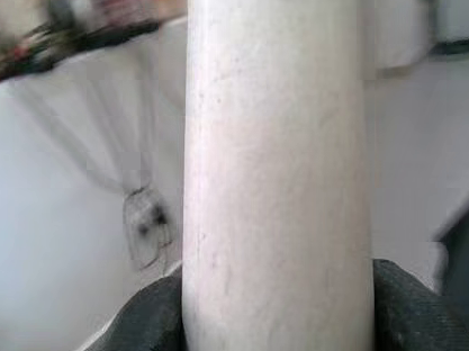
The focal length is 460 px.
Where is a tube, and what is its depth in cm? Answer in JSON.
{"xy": [278, 231], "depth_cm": 6.9}
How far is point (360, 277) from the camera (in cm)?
7.3
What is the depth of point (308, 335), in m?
0.07
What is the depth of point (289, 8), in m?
0.07
